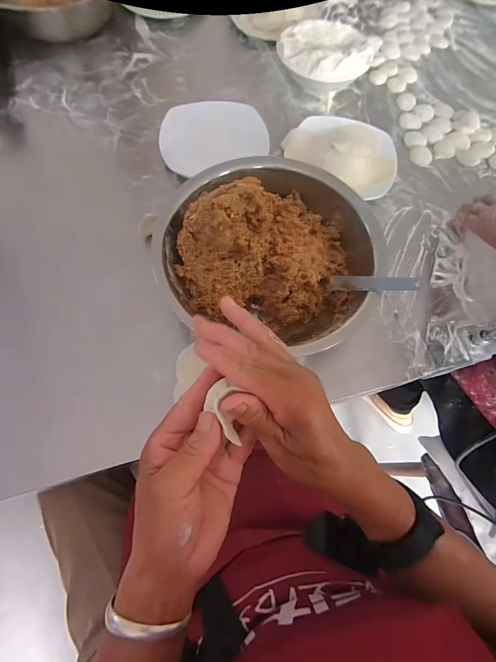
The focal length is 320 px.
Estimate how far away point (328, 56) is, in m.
0.580
